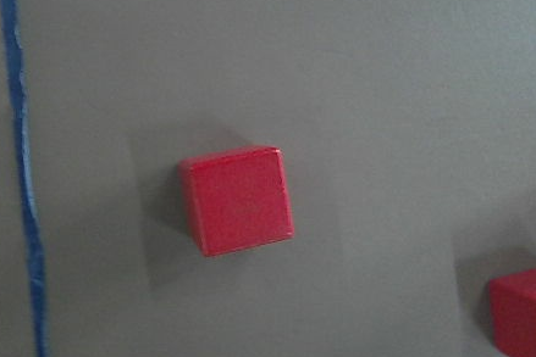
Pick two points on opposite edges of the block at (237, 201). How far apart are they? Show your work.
True size ≈ 5.2 cm
Endpoints: (228, 151), (247, 248)
Size in the image = √((247 - 228)² + (248 - 151)²) = 99 px
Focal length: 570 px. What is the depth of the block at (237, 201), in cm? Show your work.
Depth = focal length × true size / size in the image = 570 × 5.2 / 99 = 29.9 cm
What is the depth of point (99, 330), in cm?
33.4
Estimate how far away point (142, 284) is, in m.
0.337
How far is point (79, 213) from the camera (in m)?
0.329
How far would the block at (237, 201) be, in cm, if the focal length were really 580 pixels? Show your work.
Depth = focal length × true size / size in the image = 580 × 5.2 / 99 = 30.5 cm
